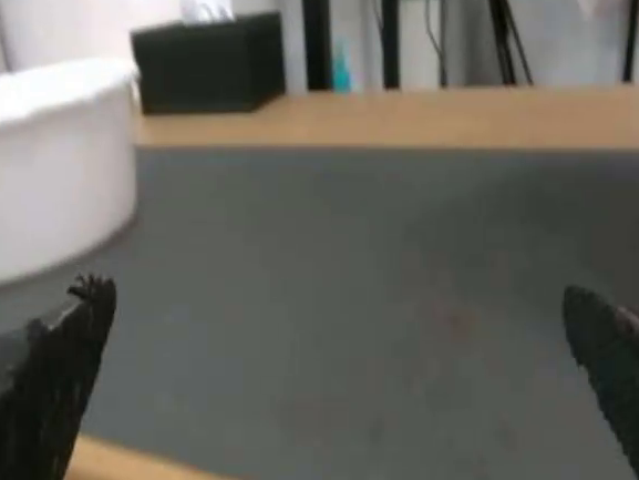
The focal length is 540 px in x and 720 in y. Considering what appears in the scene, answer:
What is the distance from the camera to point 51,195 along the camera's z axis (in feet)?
1.292

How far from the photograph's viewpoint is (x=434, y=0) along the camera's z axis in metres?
1.953

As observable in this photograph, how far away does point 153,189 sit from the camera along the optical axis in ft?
1.861

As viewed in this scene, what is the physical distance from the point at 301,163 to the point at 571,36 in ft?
8.952

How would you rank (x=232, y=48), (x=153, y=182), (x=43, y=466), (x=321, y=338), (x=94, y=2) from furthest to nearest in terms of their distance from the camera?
(x=94, y=2) > (x=232, y=48) > (x=153, y=182) > (x=321, y=338) > (x=43, y=466)

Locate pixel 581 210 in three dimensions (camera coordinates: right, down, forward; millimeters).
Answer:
(198, -16, 421)

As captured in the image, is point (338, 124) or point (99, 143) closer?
point (99, 143)

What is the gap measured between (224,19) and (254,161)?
0.306 m

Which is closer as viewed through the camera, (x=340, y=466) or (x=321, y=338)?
(x=340, y=466)

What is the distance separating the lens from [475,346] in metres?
0.304

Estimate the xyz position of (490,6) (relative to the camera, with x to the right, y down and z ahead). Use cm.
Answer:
(83.6, -86.0, 277.5)

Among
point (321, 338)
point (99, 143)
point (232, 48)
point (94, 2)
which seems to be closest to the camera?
point (321, 338)

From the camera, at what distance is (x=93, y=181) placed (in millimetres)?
416

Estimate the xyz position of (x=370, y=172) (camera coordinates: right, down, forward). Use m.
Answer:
(0.049, -0.049, 0.540)

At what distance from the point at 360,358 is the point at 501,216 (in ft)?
0.595

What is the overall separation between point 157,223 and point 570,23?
2.867m

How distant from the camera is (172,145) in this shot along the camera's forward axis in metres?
0.704

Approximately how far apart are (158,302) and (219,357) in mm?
83

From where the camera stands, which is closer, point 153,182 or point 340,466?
point 340,466

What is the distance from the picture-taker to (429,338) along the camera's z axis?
1.028ft

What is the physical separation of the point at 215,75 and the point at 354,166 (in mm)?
342

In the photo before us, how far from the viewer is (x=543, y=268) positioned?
35.9 cm

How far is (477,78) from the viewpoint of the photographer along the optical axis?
2953 mm
